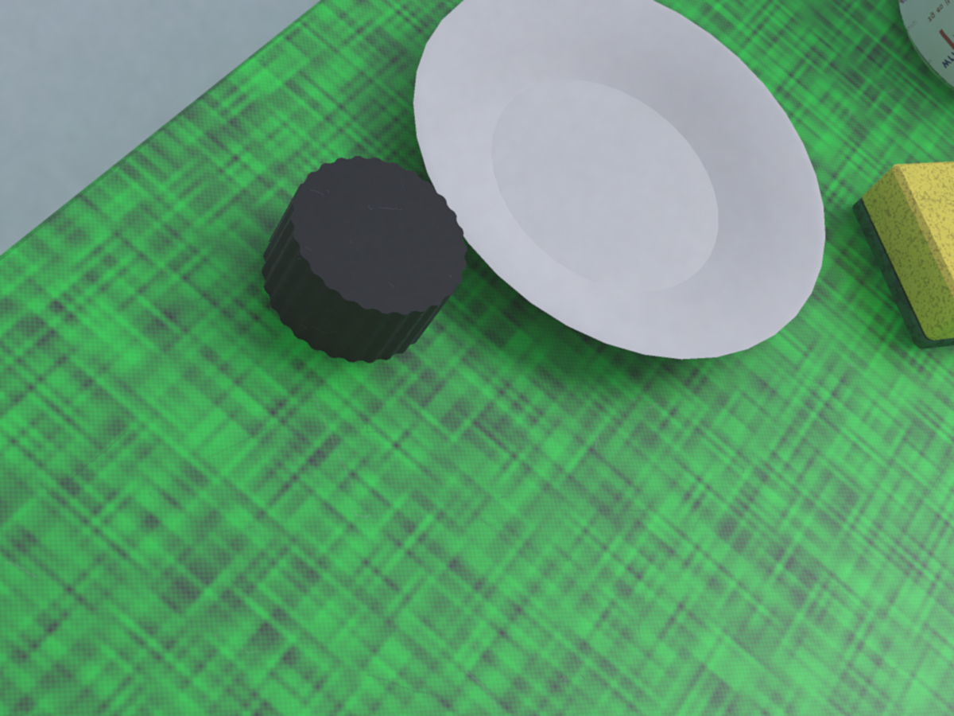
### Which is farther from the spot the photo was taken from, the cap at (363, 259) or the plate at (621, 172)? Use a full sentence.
In terms of distance to the camera, between the cap at (363, 259) and the plate at (621, 172) the larger belongs to the plate.

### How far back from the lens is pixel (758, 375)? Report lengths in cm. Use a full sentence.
The image puts pixel (758, 375) at a depth of 60.5 centimetres.

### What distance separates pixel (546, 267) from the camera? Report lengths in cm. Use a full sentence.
The camera is separated from pixel (546, 267) by 57.9 centimetres.

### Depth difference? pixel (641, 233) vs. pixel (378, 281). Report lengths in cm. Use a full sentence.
The front-to-back separation from pixel (378, 281) back to pixel (641, 233) is 9.1 centimetres.

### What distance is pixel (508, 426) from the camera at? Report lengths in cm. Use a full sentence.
In camera coordinates, pixel (508, 426) has a depth of 55.1 centimetres.

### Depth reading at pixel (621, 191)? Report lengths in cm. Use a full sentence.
From where the picture was taken, pixel (621, 191) is about 61.6 centimetres away.

